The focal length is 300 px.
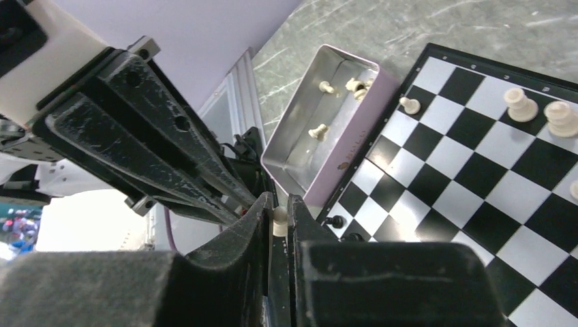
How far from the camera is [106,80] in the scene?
143 mm

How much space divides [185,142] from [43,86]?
0.231 feet

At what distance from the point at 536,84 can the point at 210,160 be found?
0.264 metres

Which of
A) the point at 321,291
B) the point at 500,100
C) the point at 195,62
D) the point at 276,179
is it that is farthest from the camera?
the point at 195,62

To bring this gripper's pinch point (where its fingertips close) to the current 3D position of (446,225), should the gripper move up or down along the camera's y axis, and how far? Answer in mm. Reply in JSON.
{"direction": "down", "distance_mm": 39}

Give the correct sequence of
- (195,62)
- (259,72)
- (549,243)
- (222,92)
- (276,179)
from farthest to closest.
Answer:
(222,92) > (195,62) > (259,72) > (276,179) > (549,243)

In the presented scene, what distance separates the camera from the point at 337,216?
35.4 centimetres

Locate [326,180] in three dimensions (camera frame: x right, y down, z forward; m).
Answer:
(0.039, 0.023, 0.364)

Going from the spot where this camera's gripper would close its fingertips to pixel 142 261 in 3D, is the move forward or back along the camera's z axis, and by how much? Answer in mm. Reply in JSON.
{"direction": "back", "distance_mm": 116}

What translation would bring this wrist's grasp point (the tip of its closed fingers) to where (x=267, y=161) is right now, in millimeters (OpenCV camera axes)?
(-35, -19, 305)

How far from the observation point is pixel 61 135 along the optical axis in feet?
0.458

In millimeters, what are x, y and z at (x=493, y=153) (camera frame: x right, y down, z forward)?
(172, -7, 252)

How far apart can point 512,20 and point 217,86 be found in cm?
58.6

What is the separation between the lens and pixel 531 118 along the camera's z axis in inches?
9.29

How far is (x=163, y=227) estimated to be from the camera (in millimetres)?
760

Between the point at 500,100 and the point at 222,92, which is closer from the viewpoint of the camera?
the point at 500,100

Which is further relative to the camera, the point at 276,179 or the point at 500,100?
the point at 276,179

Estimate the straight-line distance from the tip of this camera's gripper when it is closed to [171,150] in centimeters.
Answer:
7.0

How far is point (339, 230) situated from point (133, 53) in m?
0.277

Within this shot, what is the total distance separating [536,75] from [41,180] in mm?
591

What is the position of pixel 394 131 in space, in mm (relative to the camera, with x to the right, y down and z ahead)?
(111, -34, 327)

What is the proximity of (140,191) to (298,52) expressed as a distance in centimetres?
38.9

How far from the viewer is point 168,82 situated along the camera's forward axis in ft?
0.614

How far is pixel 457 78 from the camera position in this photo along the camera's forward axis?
288mm

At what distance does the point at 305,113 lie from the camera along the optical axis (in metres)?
0.447

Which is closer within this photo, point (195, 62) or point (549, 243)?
point (549, 243)

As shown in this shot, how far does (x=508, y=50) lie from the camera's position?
274 mm
